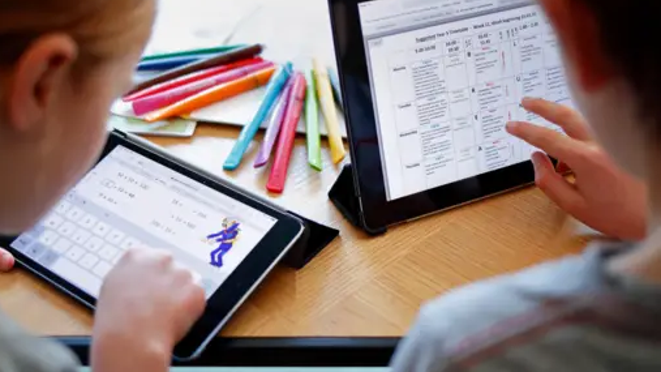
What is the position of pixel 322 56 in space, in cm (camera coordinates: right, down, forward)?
(-1, -14, 95)

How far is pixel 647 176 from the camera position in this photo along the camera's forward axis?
1.46ft

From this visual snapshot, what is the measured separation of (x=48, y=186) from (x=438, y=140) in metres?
0.35

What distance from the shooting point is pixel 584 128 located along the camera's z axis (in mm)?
772

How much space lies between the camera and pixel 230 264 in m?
0.69

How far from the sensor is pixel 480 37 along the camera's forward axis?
783 mm

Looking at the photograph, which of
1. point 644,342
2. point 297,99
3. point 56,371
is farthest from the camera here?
point 297,99

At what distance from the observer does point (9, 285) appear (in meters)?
0.69

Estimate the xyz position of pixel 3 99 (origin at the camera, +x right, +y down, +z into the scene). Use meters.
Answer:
(-0.18, -0.05, 0.48)

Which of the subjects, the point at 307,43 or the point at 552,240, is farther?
the point at 307,43

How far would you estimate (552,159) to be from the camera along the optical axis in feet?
2.67

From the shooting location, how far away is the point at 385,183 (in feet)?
2.48

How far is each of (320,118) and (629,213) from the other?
0.31 metres

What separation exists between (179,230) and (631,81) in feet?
1.38

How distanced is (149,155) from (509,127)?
0.32 metres

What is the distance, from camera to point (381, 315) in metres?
0.68

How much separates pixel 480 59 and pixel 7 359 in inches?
19.1

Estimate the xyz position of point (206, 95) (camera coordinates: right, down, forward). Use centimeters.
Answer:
(-13, -9, 88)

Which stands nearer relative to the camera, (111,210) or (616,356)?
(616,356)

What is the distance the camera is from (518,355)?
0.44m

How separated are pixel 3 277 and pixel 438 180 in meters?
0.38

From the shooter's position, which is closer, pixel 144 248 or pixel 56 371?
pixel 56 371

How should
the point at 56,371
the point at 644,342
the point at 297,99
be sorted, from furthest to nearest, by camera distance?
1. the point at 297,99
2. the point at 56,371
3. the point at 644,342
